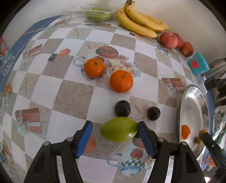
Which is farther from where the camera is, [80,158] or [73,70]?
[73,70]

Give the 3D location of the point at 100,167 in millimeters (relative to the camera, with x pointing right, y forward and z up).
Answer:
(-24, 115, -120)

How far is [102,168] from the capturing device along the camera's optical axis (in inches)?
4.52

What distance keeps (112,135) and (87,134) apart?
37mm

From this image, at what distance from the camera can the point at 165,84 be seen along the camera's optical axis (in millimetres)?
190

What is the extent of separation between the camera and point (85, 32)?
189mm

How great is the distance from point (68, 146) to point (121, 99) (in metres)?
0.117

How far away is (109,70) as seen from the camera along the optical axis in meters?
0.169

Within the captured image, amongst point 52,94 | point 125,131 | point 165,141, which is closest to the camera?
point 165,141

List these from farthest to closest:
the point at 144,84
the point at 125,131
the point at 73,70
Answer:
the point at 144,84 → the point at 73,70 → the point at 125,131

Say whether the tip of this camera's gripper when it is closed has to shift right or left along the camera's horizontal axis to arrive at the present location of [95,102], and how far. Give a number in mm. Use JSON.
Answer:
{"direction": "left", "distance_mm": 33}

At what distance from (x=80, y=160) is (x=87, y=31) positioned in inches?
12.44

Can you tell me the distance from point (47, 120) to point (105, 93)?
12.1cm

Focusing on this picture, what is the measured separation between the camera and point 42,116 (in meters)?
0.118

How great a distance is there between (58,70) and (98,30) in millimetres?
172

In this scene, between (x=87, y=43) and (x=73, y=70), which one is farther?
(x=87, y=43)

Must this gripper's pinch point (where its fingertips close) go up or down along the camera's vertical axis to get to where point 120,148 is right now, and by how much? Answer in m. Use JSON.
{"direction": "down", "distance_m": 0.050}

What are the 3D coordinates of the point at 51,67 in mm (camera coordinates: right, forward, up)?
(-140, 147, 70)

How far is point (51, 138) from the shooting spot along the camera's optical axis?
0.112 meters

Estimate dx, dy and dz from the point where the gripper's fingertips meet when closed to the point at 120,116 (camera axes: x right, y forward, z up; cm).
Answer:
(0.9, 0.5, 0.8)

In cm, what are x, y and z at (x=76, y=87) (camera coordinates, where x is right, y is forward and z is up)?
(-7.0, 14.7, 2.1)

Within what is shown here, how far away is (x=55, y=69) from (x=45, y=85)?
4.0 centimetres

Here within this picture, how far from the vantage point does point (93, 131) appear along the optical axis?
13.3 cm

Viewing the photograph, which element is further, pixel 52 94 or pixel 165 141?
pixel 52 94

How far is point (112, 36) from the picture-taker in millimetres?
201

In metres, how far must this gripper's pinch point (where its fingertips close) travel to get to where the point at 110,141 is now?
0.037

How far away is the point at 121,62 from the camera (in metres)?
0.180
